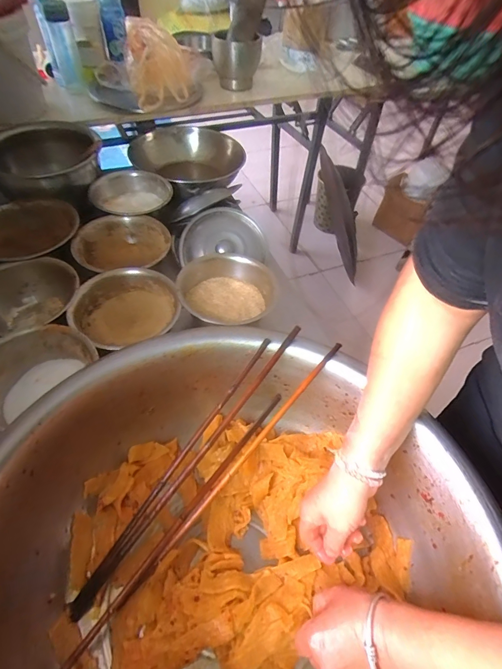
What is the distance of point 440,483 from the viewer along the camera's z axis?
1.424ft

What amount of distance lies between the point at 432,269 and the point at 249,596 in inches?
16.26

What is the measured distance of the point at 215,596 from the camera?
0.430 m

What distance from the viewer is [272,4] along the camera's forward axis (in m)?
1.223

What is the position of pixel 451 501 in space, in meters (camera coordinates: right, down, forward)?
(0.225, 0.188, 0.422)

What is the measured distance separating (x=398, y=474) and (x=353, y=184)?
1.570 m

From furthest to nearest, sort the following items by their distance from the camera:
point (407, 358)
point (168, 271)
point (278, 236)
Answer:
point (278, 236)
point (168, 271)
point (407, 358)

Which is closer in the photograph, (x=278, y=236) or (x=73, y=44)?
(x=73, y=44)

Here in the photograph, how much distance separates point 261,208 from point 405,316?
1.946 metres

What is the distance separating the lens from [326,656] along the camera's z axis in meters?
0.355

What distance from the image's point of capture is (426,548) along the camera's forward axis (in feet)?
1.488

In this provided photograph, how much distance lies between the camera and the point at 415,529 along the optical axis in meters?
0.471

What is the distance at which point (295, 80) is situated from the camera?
1.395 metres

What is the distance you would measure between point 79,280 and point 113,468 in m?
0.331

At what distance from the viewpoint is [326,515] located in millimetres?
412

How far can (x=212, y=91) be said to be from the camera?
45.85 inches

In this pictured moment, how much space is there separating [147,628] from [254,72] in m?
1.403

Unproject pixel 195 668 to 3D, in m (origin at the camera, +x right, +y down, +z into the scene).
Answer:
(-0.063, 0.374, 0.419)

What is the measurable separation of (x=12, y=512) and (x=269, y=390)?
349 millimetres

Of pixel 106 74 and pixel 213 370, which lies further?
pixel 106 74

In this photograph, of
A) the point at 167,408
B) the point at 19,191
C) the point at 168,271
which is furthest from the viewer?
the point at 19,191

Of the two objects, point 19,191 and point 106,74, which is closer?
point 19,191

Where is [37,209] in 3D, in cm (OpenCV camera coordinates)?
(-46.8, -27.4, 82.1)
